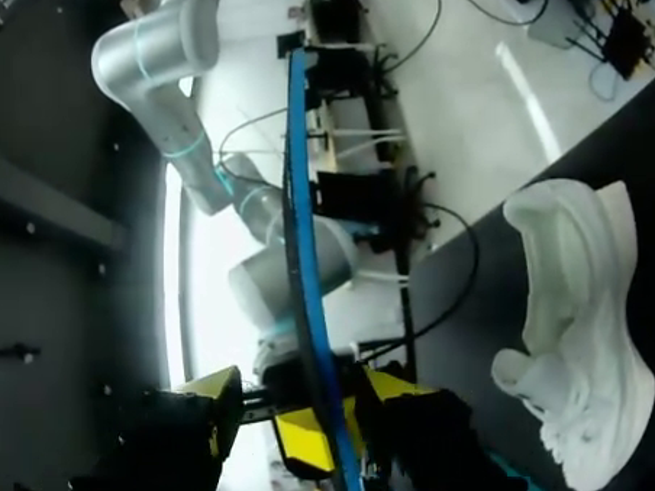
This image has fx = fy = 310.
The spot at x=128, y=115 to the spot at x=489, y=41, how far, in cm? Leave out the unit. 381.6
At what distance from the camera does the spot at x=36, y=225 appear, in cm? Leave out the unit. 149.8
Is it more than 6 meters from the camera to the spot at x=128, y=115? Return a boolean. false
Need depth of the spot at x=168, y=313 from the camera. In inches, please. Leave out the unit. 103.3
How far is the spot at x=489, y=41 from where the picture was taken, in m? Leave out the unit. 1.192
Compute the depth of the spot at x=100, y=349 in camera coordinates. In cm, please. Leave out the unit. 238.5
